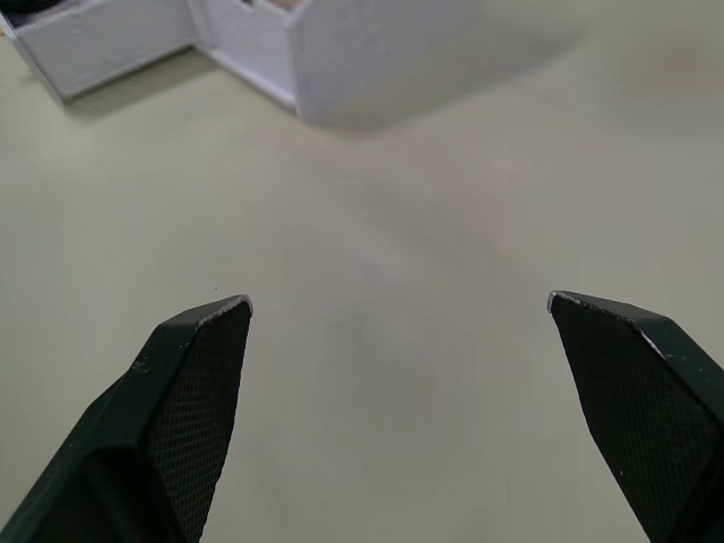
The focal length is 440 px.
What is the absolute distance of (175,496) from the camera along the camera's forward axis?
0.062 meters

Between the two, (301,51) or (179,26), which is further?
(179,26)

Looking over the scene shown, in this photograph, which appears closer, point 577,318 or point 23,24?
point 577,318

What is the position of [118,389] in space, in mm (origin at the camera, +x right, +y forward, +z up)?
(-34, 61, -17)

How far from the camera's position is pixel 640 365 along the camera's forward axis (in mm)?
70

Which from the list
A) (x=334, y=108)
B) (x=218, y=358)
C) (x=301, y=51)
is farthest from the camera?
(x=334, y=108)

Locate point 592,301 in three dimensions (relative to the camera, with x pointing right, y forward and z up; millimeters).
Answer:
(46, 89, -7)

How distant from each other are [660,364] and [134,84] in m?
0.387

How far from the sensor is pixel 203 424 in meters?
0.072

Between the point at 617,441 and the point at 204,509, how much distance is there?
0.072m

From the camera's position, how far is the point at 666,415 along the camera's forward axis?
0.211ft

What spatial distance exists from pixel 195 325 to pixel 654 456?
75 millimetres

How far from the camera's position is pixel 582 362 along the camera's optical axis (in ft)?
0.297

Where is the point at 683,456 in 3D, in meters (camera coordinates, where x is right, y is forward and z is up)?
(0.044, 0.061, -0.026)

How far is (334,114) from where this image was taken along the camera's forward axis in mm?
313

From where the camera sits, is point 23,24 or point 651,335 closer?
point 651,335

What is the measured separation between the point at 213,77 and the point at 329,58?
4.70 inches

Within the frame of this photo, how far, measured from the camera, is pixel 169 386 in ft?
0.202

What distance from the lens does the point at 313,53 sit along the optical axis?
27.3cm

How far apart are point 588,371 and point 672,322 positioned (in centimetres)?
2.0

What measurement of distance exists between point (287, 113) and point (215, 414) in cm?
28.0

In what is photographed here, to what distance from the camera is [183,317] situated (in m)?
0.076

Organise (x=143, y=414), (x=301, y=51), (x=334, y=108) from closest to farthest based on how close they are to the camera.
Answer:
(x=143, y=414) → (x=301, y=51) → (x=334, y=108)
